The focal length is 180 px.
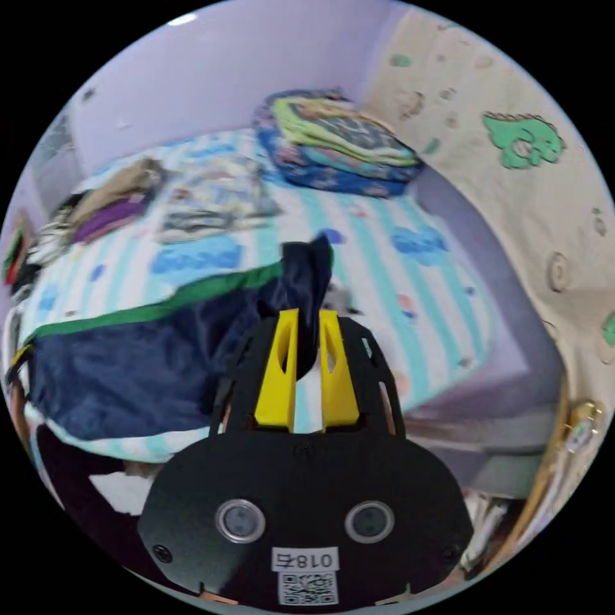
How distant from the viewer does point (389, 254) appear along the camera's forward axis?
1.669ft

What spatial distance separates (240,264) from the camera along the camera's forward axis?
392 millimetres

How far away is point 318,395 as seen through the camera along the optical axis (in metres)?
0.304

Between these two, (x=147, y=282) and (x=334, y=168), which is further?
(x=334, y=168)

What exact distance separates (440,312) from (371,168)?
0.562 meters

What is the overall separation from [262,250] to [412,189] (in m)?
0.733

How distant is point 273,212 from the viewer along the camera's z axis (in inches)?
18.38

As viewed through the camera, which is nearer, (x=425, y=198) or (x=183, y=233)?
(x=183, y=233)

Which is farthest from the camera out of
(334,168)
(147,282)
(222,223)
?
(334,168)

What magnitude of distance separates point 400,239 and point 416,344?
37.0 cm

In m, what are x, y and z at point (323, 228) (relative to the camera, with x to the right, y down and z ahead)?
(0.042, -0.244, 0.491)

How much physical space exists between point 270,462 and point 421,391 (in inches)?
17.30

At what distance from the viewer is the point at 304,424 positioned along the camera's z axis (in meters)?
0.285

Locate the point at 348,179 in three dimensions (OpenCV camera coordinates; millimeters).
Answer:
(143, -480, 542)

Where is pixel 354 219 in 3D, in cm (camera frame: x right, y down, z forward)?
(15.1, -30.7, 54.0)

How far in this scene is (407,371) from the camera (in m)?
0.356

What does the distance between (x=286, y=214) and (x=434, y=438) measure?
783 mm

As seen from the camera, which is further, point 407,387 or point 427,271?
point 427,271

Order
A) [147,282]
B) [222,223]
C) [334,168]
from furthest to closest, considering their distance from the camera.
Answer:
[334,168], [222,223], [147,282]

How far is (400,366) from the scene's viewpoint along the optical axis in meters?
0.355

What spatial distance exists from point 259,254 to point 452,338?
56.7cm

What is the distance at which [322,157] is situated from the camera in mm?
463

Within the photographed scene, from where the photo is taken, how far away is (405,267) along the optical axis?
0.500 metres
